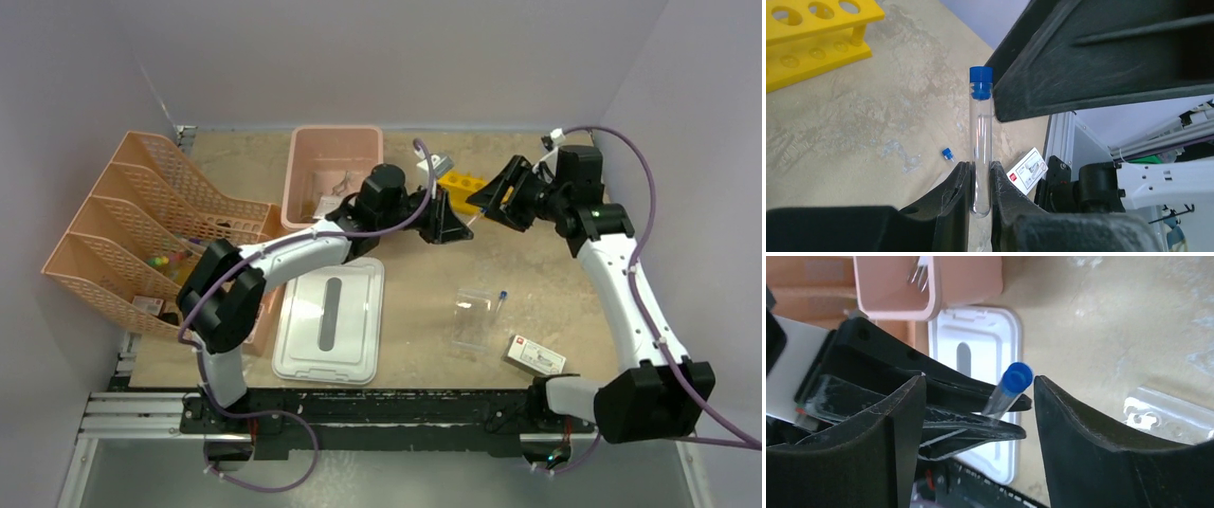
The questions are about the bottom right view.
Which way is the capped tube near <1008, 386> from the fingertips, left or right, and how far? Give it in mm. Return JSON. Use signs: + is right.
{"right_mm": 13}
